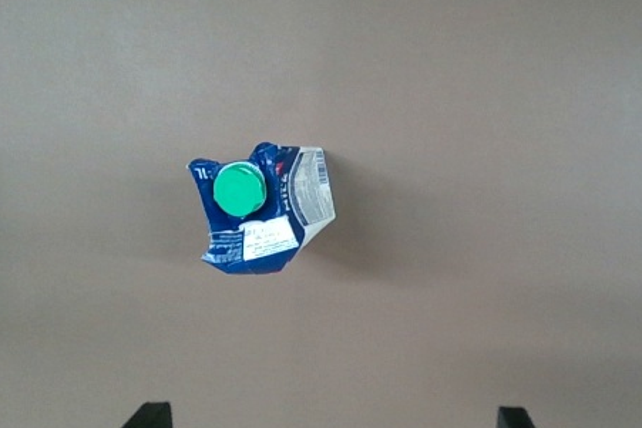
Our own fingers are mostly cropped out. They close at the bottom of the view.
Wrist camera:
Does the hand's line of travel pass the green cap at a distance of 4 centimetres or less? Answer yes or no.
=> no
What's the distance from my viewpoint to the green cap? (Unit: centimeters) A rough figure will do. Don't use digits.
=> thirty-four centimetres
